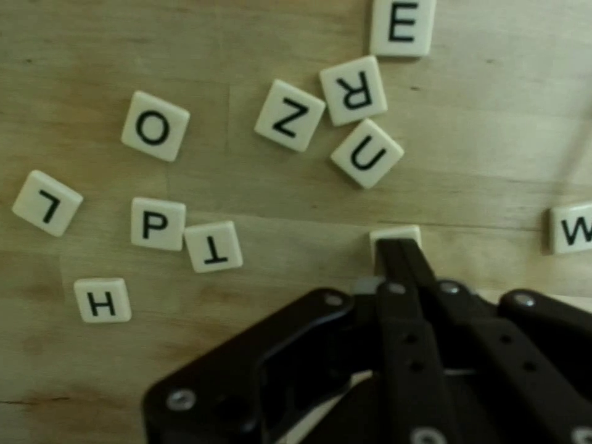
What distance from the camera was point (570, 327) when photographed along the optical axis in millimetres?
105

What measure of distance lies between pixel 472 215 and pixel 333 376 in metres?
0.08

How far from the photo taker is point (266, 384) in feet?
0.32

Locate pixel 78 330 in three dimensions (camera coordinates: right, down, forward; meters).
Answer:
(-0.091, 0.045, 0.191)

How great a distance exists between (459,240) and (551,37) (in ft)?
0.24

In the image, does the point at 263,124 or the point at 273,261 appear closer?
the point at 263,124

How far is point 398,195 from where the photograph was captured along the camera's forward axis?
164mm

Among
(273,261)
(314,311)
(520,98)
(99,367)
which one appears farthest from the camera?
(99,367)

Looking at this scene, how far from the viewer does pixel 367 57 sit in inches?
5.59

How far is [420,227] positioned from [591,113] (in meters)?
0.07

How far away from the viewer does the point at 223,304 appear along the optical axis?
0.607ft

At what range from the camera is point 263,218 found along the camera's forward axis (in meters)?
0.17

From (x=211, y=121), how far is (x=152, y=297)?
7.7 cm

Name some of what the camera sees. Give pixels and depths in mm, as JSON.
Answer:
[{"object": "single pale block", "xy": [395, 232], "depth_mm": 170}]

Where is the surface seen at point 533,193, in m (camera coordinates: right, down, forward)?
(0.087, -0.010, 0.163)

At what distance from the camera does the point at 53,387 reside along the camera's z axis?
0.20m

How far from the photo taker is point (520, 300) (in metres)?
0.12

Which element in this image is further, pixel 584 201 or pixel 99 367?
pixel 99 367
